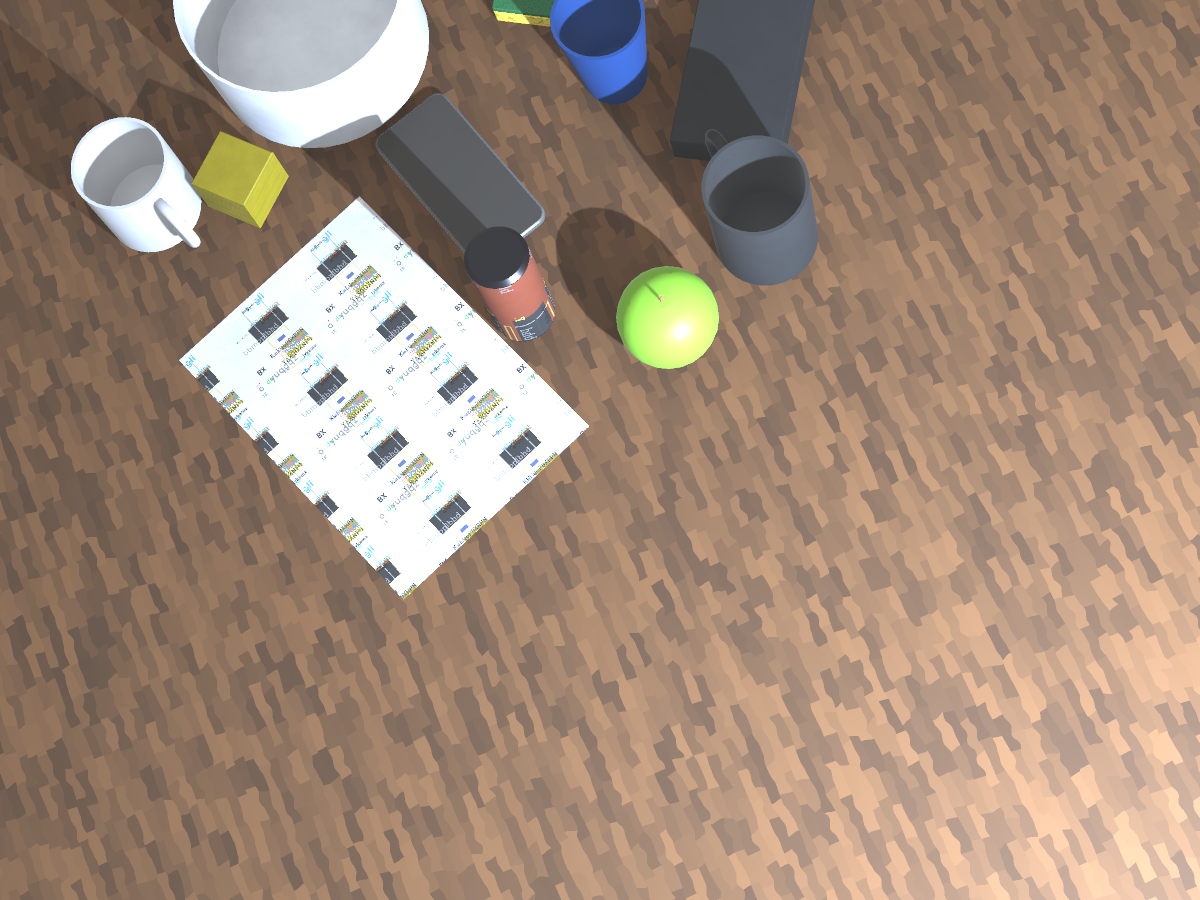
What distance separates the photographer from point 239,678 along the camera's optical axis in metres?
2.074

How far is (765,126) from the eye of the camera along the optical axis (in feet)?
6.929

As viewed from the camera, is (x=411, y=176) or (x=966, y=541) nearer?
(x=966, y=541)

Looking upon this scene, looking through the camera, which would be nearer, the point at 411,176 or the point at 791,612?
the point at 791,612

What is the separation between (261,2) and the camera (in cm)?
225.3

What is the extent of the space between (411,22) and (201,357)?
0.337 m

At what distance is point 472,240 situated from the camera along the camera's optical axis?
6.609ft

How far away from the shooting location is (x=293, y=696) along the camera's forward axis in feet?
6.768

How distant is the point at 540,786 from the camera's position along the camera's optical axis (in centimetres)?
201.1

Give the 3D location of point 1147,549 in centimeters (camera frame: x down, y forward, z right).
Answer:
(7.9, 199.7, 43.3)

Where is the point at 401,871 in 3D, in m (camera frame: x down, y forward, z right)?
(0.335, 2.007, -0.158)

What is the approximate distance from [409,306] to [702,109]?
0.980 feet

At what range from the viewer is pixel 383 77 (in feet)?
7.028

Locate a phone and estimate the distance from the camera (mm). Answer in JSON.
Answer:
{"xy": [457, 173], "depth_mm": 2171}

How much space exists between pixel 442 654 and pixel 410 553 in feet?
0.297

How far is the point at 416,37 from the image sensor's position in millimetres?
2173

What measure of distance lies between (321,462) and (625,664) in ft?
1.030

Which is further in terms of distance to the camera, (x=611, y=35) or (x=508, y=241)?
(x=611, y=35)
